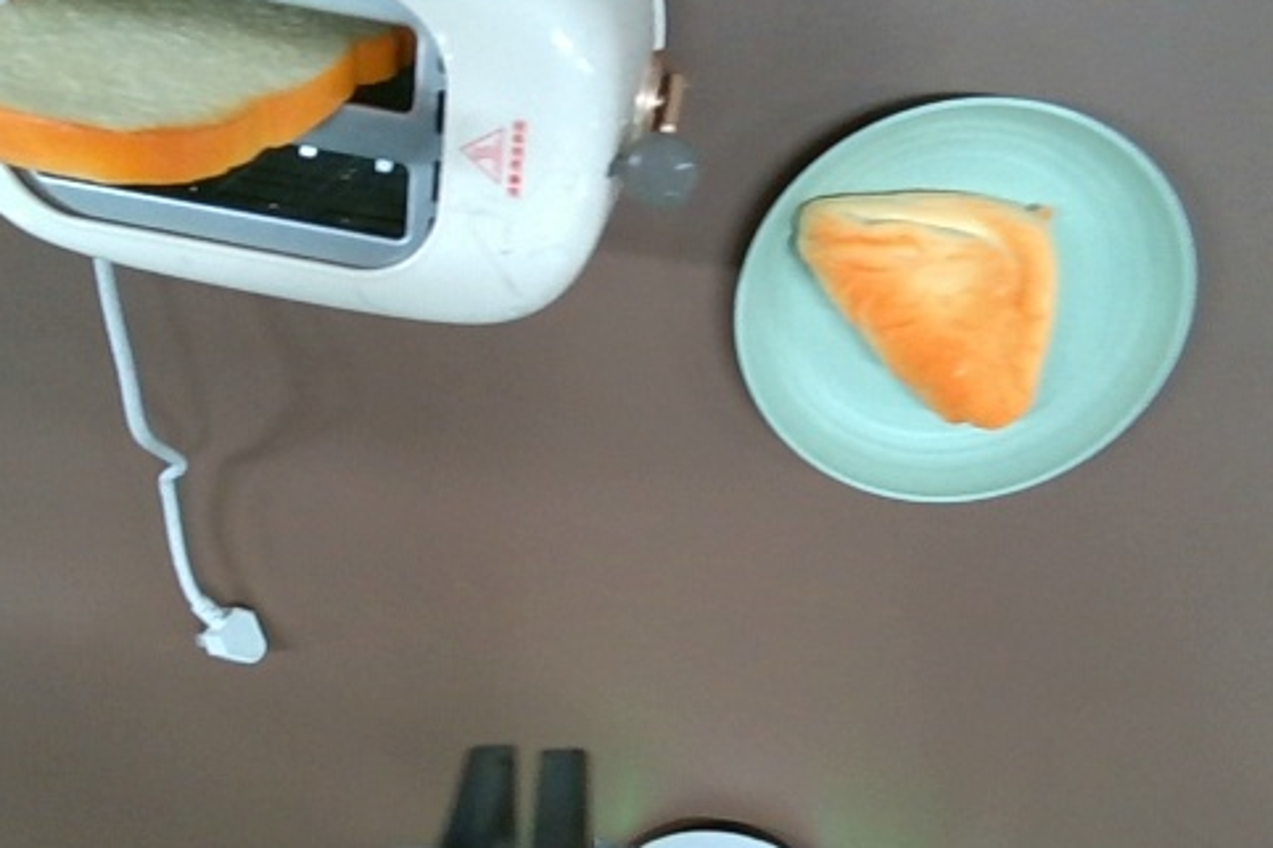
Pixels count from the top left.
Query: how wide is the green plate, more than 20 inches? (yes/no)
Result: no
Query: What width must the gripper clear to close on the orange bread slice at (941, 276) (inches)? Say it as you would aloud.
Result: four inches
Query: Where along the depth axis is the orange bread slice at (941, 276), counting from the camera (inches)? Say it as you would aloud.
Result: seventeen inches
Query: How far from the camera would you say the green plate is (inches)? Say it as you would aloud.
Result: twenty inches
